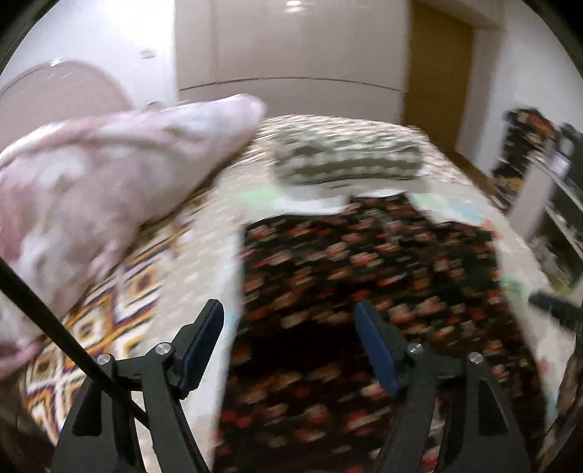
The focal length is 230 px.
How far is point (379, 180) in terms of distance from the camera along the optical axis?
560 millimetres

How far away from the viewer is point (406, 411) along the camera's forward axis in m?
0.04

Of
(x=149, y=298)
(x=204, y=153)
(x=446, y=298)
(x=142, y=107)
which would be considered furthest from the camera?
(x=142, y=107)

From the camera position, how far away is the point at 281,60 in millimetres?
1504

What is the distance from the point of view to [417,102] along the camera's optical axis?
6.898 feet

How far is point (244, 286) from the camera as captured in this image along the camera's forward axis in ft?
0.99

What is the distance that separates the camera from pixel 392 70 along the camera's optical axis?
146.9cm

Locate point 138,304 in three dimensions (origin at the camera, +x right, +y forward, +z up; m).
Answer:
(-0.234, 0.274, -0.102)

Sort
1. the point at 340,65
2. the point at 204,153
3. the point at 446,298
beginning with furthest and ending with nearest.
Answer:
the point at 340,65, the point at 204,153, the point at 446,298

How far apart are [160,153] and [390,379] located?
0.45 metres

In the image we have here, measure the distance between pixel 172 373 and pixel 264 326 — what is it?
201mm

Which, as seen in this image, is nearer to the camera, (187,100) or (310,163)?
(310,163)

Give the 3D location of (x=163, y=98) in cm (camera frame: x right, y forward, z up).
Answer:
(-113.3, 149.2, 124.9)

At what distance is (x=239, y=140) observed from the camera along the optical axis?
67.1 cm

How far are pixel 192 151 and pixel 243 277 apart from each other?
29.9 centimetres

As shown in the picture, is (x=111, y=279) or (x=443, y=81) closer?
(x=111, y=279)

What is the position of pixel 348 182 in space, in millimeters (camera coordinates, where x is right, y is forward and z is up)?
(144, 544, 137)

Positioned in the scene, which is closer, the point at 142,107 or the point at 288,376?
the point at 288,376

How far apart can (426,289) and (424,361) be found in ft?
0.79

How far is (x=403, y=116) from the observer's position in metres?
2.25

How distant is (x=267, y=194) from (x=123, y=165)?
12.48 inches

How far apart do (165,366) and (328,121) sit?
1.24 metres

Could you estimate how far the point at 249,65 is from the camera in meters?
1.53
